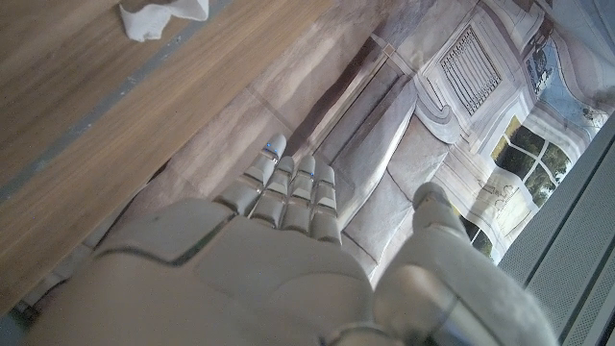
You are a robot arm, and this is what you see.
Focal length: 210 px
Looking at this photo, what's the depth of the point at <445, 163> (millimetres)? 625 mm
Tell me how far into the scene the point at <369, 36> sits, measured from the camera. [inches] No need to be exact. 22 in
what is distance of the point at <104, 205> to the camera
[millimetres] 381 mm
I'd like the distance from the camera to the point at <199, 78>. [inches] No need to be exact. 12 in
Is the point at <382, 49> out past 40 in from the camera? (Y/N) N
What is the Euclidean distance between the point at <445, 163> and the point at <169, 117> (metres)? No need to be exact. 0.68 m
